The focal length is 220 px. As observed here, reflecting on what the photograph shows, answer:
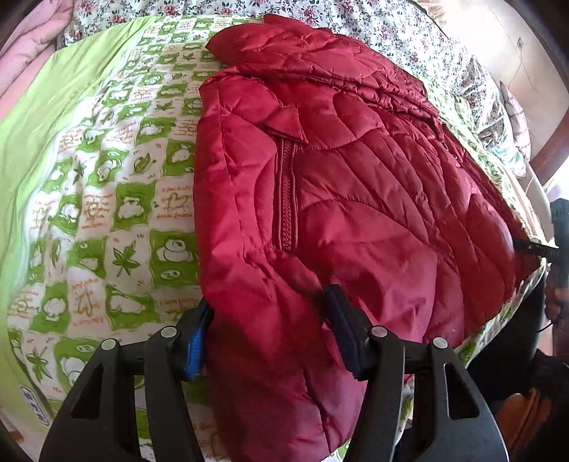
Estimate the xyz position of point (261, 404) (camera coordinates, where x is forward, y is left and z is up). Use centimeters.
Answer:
(7.4, 0.5, -7.5)

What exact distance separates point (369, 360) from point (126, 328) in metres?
0.14

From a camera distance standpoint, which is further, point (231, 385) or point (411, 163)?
point (411, 163)

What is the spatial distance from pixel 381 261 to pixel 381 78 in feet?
1.02

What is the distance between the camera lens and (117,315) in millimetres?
107

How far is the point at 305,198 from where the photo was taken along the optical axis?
0.15 meters

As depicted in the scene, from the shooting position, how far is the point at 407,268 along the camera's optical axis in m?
0.14

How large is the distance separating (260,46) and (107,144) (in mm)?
229

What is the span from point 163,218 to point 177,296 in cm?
6.0

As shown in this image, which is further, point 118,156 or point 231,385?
point 118,156

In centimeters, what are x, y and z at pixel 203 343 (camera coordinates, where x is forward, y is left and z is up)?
(8.1, 3.0, -4.7)

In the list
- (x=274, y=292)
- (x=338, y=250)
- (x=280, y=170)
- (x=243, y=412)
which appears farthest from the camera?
(x=280, y=170)

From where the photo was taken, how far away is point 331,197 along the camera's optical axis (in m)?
0.16

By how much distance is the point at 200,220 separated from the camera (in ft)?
0.39

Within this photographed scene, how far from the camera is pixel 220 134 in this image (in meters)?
0.15

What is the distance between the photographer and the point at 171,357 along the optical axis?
0.199 ft

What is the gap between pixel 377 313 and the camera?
0.12 metres

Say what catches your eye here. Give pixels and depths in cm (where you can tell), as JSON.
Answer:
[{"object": "floral pillows", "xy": [392, 31]}, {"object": "green-and-white checked bedspread", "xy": [107, 198], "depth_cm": 14.8}]
